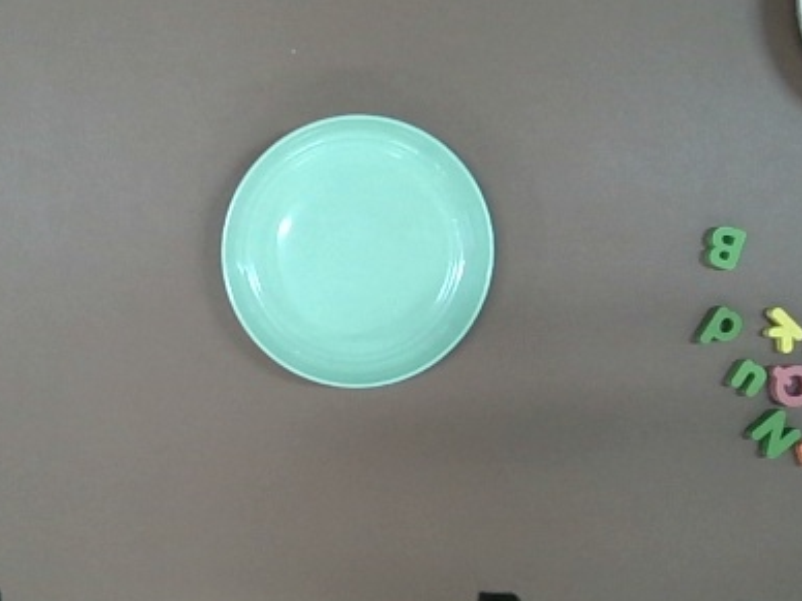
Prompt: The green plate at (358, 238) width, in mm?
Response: Just about 199 mm.

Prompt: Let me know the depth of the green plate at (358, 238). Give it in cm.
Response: The depth is 60.8 cm.

